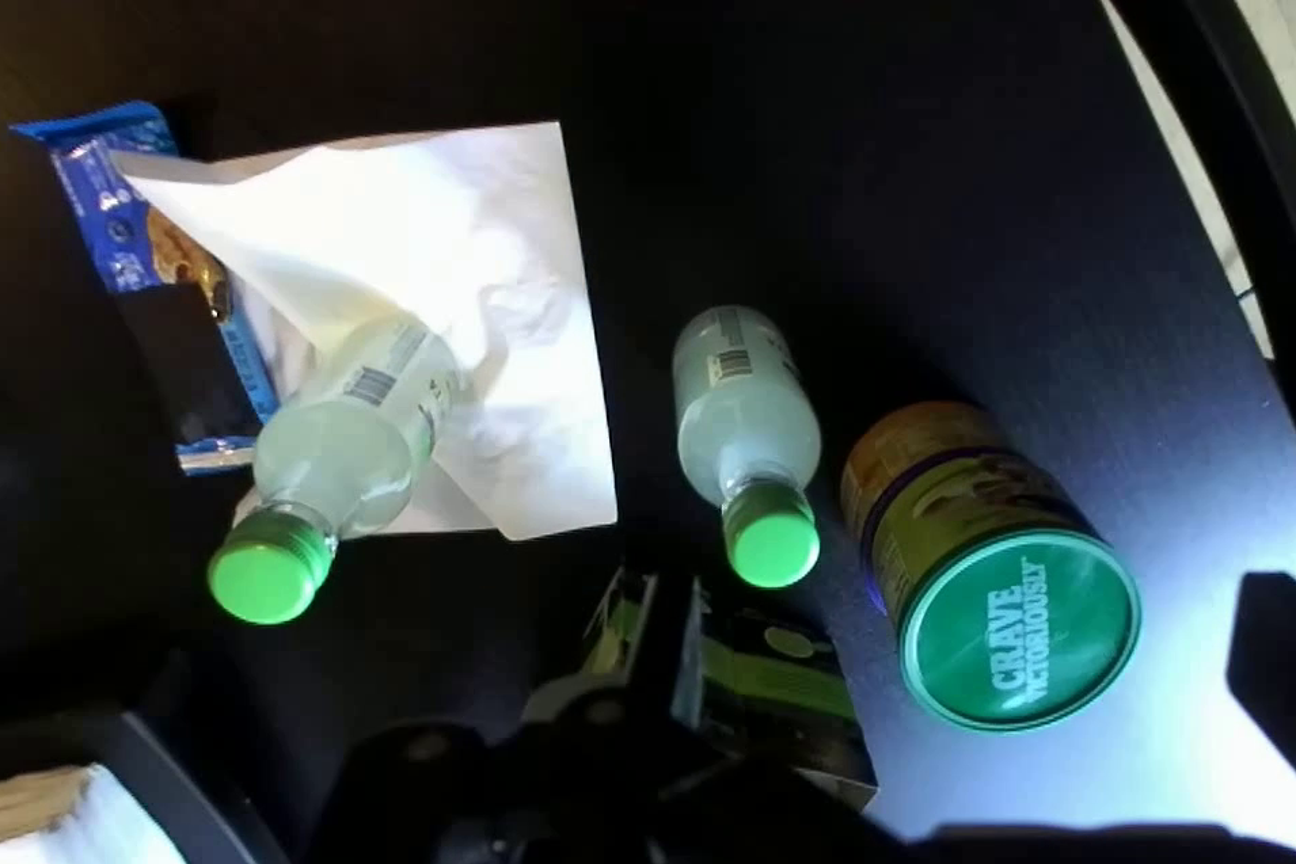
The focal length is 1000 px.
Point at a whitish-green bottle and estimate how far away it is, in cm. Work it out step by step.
Location: (346, 442)
Edges: (271, 419), (389, 522)
Size in the image = √((389 - 271)² + (522 - 419)²) = 157 px
Actual size ≈ 4.6 cm
Distance from the camera = focal length × actual size / size in the image = 1000 × 4.6 / 157 = 29.3 cm
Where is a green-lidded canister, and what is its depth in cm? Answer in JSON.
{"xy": [1003, 585], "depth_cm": 33.5}
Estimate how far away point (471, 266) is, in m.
0.384
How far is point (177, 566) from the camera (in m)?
0.433
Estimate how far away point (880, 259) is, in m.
0.410
